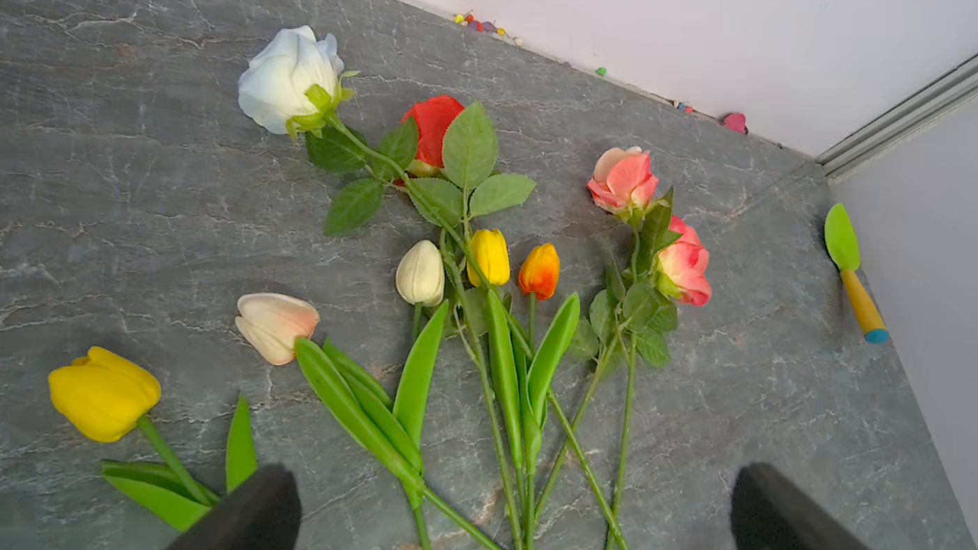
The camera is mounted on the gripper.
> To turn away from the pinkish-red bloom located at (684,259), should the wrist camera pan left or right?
Left
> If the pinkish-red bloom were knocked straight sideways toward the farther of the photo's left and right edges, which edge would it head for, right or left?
Left
